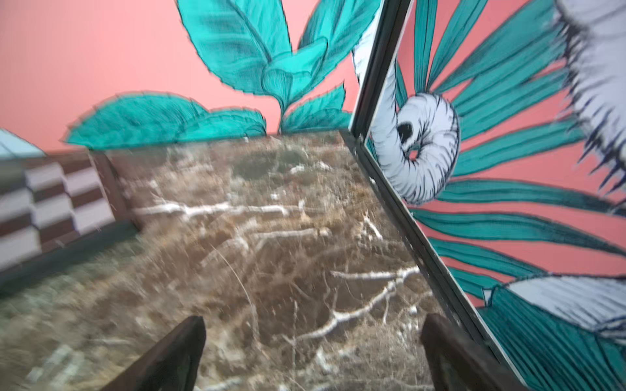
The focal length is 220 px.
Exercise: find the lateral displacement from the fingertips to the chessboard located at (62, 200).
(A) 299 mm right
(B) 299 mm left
B
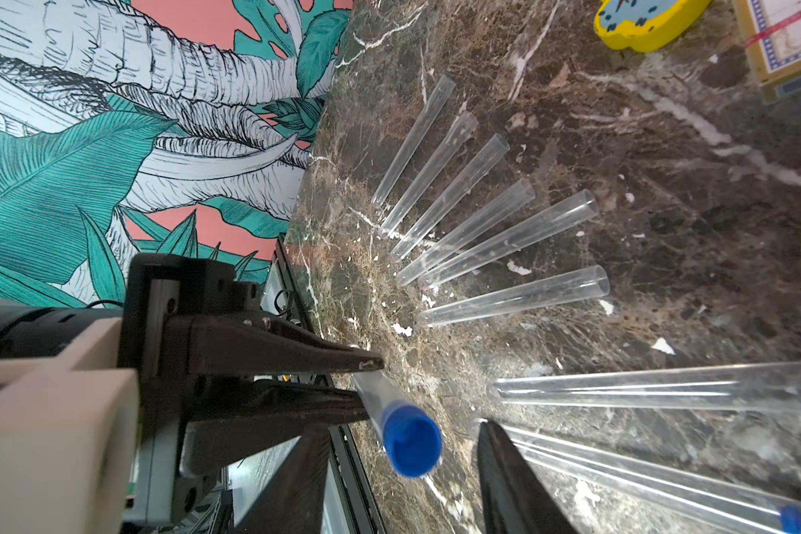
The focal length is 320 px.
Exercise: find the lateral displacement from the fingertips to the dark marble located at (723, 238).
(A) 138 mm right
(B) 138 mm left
A
